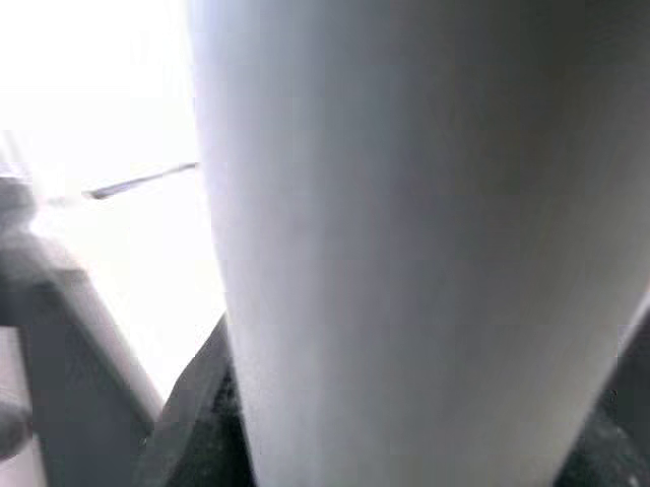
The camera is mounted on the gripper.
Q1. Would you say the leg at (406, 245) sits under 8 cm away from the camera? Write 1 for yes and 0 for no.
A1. 1

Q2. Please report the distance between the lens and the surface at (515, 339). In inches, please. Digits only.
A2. 2

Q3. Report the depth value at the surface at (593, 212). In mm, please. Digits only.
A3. 39

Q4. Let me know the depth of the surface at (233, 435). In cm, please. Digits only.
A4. 6

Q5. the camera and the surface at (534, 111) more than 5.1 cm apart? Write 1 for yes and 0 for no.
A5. 0

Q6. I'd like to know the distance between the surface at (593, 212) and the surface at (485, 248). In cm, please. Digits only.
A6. 1

